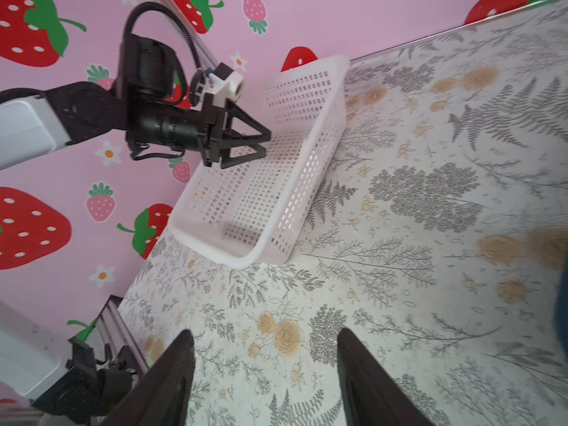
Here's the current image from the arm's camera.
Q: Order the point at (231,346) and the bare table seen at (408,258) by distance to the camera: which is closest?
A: the bare table seen at (408,258)
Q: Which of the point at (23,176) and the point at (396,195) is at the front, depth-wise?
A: the point at (396,195)
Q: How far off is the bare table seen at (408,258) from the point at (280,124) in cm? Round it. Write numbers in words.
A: forty centimetres
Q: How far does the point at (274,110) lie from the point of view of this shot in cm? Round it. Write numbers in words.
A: fifty-five centimetres
